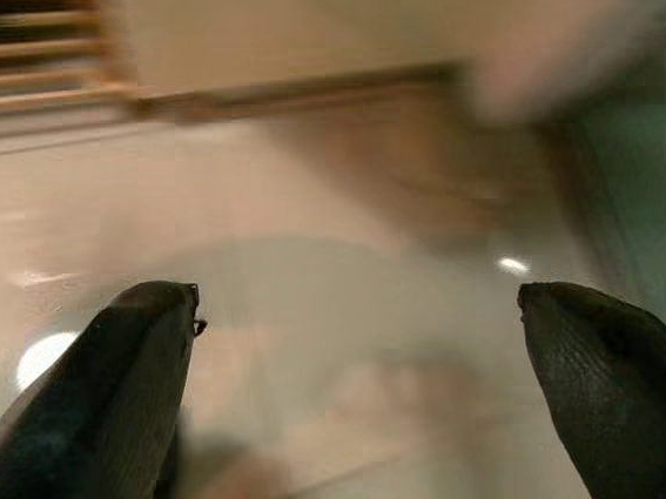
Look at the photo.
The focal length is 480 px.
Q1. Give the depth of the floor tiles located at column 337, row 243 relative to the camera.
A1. about 31.8 inches

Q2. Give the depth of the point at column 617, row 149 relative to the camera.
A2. about 33.3 inches

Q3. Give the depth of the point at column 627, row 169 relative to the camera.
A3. about 32.9 inches

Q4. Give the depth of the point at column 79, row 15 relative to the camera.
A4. about 29.3 inches

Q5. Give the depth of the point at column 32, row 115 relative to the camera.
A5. about 31.4 inches

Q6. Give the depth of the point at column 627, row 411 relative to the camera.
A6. about 2.7 inches

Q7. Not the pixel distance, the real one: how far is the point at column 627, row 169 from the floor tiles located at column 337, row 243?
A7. about 20.7 inches

